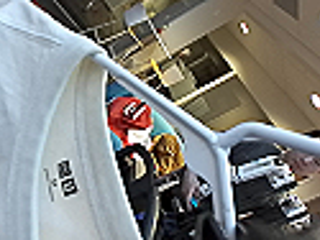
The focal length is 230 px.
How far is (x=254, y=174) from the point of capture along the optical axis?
88.6 cm

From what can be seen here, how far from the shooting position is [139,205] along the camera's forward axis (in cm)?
72.2

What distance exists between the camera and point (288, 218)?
37.86 inches

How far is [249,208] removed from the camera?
3.050ft

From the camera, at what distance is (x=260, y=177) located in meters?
0.914
